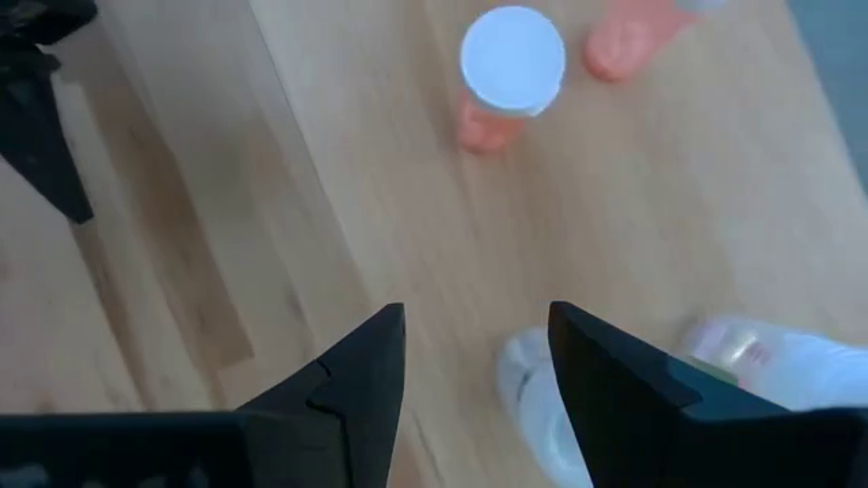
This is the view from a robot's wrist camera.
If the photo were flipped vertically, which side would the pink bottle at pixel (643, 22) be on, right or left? right
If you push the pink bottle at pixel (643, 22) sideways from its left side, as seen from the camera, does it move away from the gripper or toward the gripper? away from the gripper
